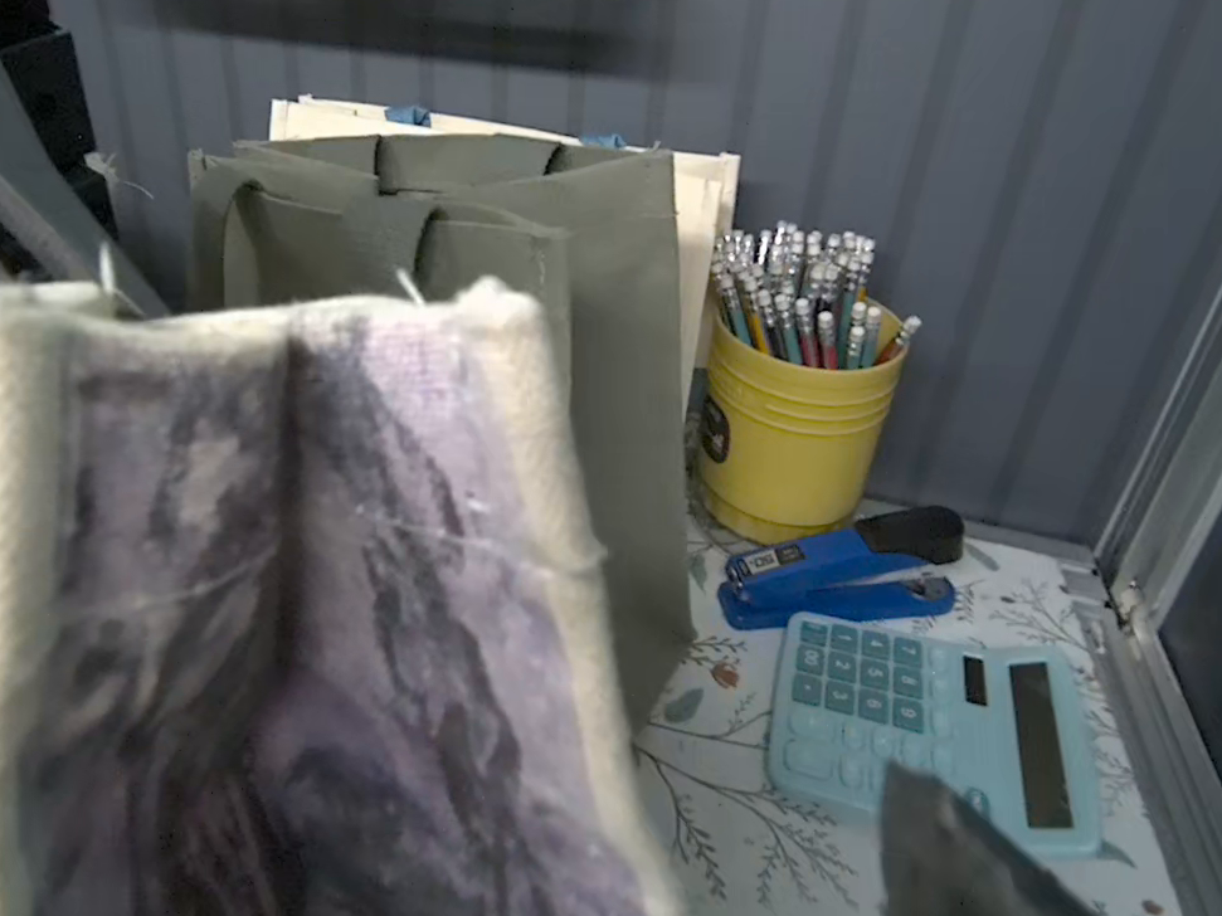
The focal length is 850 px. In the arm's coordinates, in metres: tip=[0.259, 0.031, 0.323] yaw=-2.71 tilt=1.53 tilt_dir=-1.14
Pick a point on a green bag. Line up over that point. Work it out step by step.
Green bag: at (320, 214)
Where the gripper would land: (495, 821)
Gap right in the image ≈ -0.073 m
Gap up in the image ≈ 0.269 m
Image right, in the arm's axes = (cos(yaw), sin(yaw)) = (cos(-2.71), sin(-2.71)) = (-0.908, -0.418)
Image up, in the arm's axes = (-sin(yaw), cos(yaw)) = (0.418, -0.908)
Move = gap right * image right + gap up * image up = -0.073 * (-0.908, -0.418) + 0.269 * (0.418, -0.908) = (0.179, -0.214) m
Target = tip + move = (0.259, 0.031) + (0.179, -0.214) = (0.438, -0.183) m
Length of the move = sqrt(0.179^2 + (-0.214)^2) = 0.279 m
Lined up to begin with (within 0.02 m)? 0.279 >= 0.02, so no
